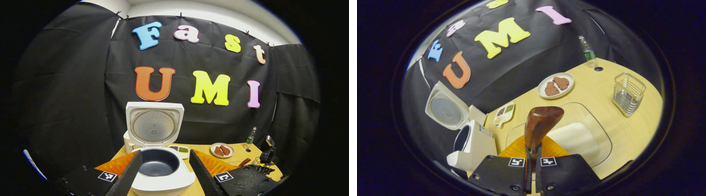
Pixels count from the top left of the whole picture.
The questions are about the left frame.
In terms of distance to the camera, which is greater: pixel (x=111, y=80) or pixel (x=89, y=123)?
Pixel (x=111, y=80)
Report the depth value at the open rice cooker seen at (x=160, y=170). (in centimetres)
35.7 centimeters
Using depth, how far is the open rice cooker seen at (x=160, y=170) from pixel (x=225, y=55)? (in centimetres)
104.1 centimeters
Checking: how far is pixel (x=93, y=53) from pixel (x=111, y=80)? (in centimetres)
29.4 centimeters
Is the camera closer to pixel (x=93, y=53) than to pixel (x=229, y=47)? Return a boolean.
True
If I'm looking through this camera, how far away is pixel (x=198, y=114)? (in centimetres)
81.4 centimeters
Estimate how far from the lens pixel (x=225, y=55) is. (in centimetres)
77.8 centimeters
